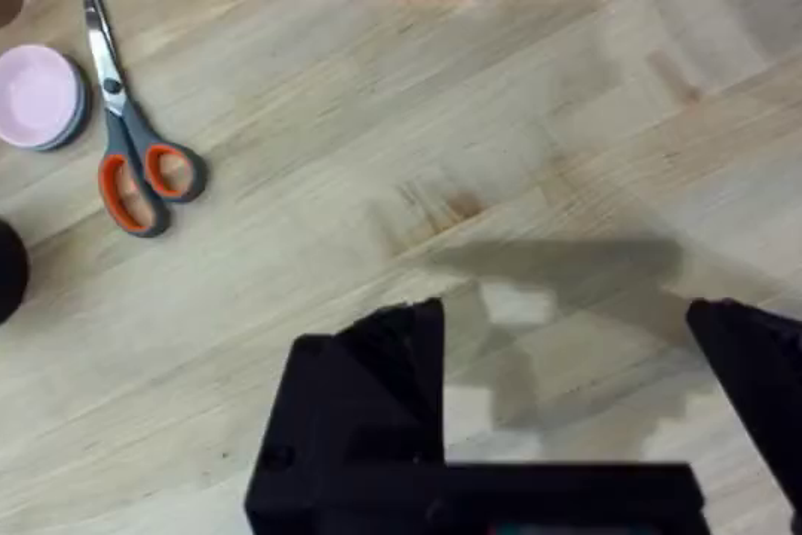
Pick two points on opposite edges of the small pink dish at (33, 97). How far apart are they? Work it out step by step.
True span ≈ 8.2 cm
Edges: (35, 45), (35, 150)
Span in pixels = 150 − 45 = 105 px
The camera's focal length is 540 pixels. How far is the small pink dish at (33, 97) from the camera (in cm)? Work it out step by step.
Distance from the camera = focal length × true span ÷ span in pixels = 540 × 8.2 ÷ 105 = 42.2 cm
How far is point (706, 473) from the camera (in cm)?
35.6
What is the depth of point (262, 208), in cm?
40.4
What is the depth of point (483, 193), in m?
0.382
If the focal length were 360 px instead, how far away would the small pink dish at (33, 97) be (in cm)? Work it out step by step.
Distance from the camera = focal length × true span ÷ span in pixels = 360 × 8.2 ÷ 105 = 28.1 cm
